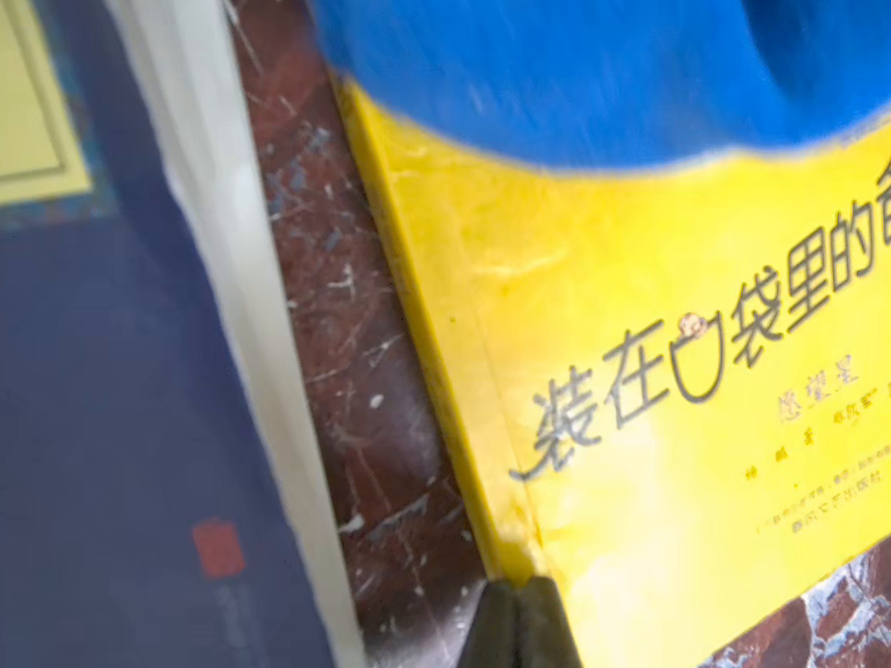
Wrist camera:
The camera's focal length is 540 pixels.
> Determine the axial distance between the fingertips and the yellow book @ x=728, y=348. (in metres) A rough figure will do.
That'd be 0.03m.
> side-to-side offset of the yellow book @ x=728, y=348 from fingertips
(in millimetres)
42mm to the right, roughly.
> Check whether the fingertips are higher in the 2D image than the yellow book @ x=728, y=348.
No.
